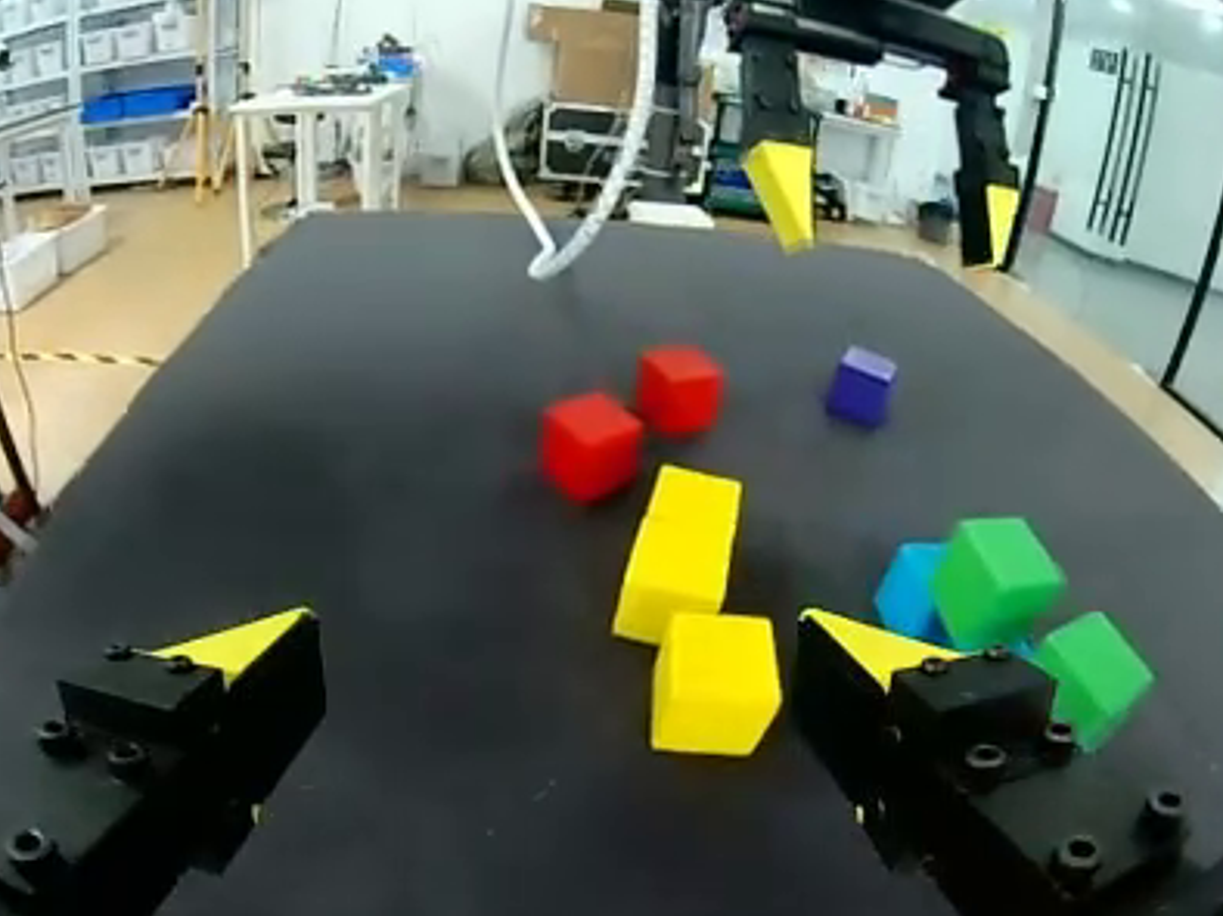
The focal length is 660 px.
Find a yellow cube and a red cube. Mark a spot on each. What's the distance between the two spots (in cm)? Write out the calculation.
Yellow cube: at (718, 690), depth ≈ 15.3 cm
Red cube: at (594, 442), depth ≈ 25.1 cm
Difference in the image plane ≈ 6.4 cm
Depth difference = 25.1 − 15.3 = 9.8 cm
Distance = √(difference in the image plane² + depth difference²) = √(6.4² + 9.8²) = 11.7 cm
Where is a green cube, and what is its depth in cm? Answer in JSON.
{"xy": [1001, 582], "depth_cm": 15.2}
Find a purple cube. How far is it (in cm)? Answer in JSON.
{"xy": [861, 389], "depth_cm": 33.6}
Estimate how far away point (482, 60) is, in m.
3.74
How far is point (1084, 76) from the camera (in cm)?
286.1
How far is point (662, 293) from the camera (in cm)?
47.3
